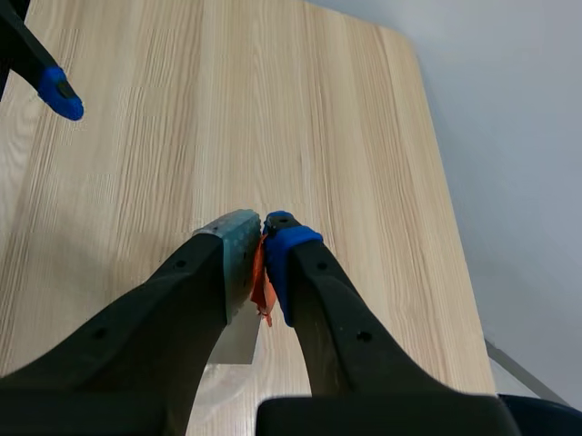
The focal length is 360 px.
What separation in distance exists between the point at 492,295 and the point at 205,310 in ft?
3.906

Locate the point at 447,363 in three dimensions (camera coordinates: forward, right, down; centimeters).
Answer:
(45.1, 19.4, 18.9)

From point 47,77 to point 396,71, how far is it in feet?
1.819

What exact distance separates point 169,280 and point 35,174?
368mm

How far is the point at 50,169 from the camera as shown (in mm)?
364

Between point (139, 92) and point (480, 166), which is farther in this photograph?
point (480, 166)

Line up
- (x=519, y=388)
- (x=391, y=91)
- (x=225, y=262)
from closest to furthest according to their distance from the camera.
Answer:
(x=225, y=262), (x=391, y=91), (x=519, y=388)

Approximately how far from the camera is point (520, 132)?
690 millimetres

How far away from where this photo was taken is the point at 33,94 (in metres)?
0.383

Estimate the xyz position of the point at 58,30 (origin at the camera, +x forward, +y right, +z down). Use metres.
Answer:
(0.422, -0.285, -0.223)

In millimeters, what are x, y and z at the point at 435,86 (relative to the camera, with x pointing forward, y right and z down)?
(713, 280, -261)

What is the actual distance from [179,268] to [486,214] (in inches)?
36.77

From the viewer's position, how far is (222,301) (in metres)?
0.104

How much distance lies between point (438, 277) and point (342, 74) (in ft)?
1.130

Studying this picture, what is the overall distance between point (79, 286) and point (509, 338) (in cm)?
131.3

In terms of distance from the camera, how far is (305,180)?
471 mm

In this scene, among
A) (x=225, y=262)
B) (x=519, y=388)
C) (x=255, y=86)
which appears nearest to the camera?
(x=225, y=262)

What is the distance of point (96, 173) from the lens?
1.242ft

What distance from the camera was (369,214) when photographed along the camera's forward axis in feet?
1.606

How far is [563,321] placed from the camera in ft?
3.289

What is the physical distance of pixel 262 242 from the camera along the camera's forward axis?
0.408 ft

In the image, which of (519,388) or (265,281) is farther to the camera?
(519,388)

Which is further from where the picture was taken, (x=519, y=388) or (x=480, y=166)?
(x=519, y=388)
